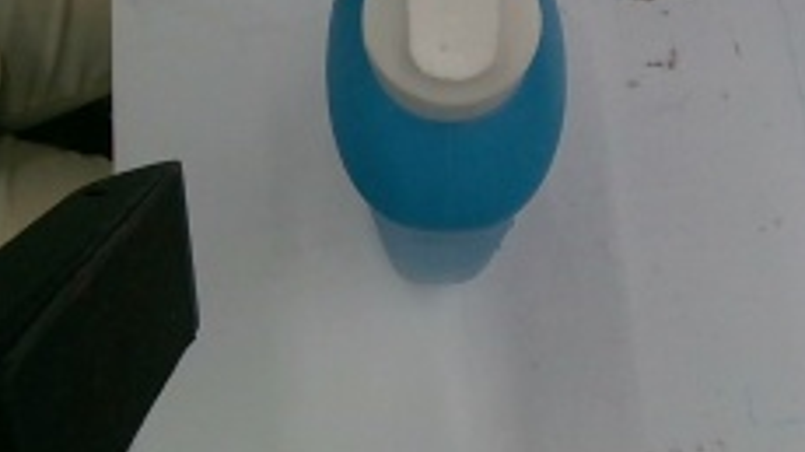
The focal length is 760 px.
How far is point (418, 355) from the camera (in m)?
0.309
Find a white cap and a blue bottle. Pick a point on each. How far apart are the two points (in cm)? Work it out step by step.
White cap: pixel (449, 15), depth: about 12.9 cm
Blue bottle: pixel (446, 61), depth: about 12.9 cm
Difference in the image plane: about 0.8 cm
Depth difference = 12.9 - 12.9 = 0.0 cm
Distance = sqrt(difference in the image plane^2 + depth difference^2) = sqrt(0.8^2 + 0.0^2) = 0.8 cm
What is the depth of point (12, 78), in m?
0.485
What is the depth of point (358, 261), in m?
0.317
